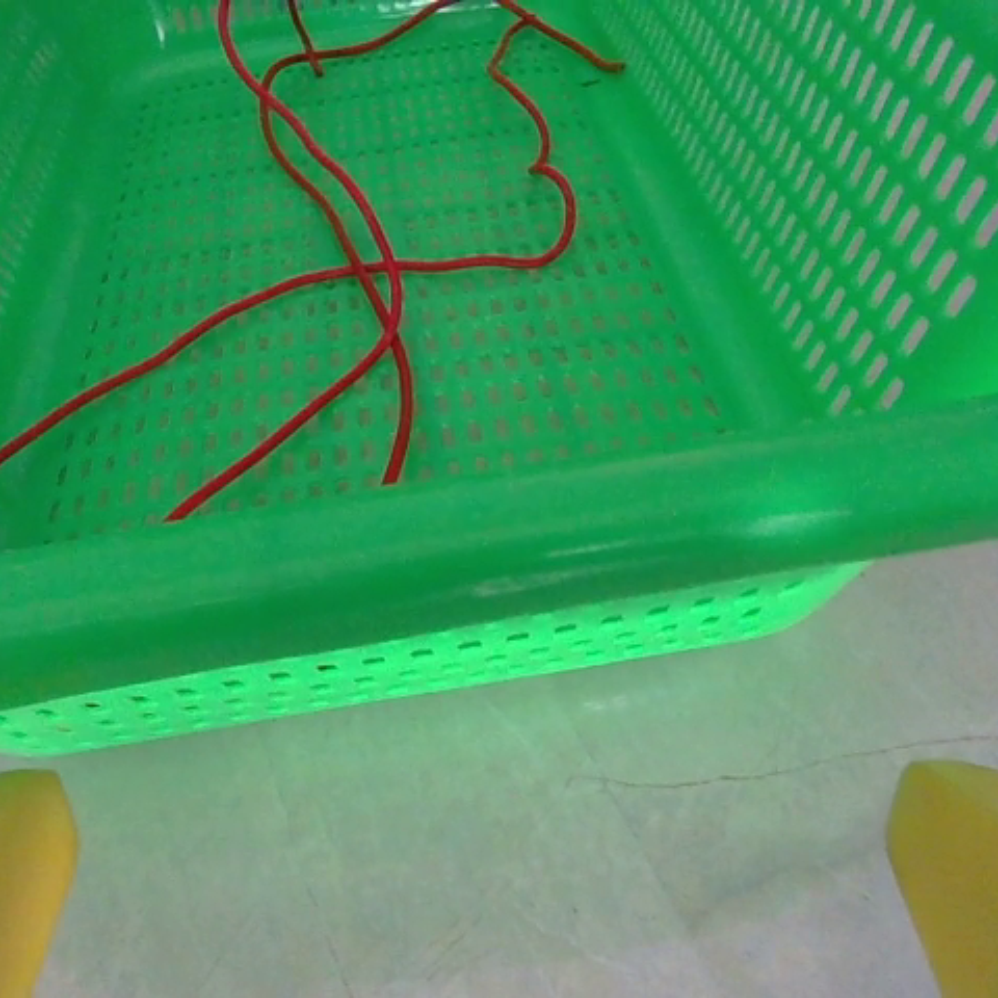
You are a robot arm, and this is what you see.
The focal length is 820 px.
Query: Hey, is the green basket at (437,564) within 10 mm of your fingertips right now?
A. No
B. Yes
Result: A
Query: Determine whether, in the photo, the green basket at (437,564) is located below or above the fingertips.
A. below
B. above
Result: B
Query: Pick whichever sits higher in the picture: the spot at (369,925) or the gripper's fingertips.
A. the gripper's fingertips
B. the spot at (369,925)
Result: A
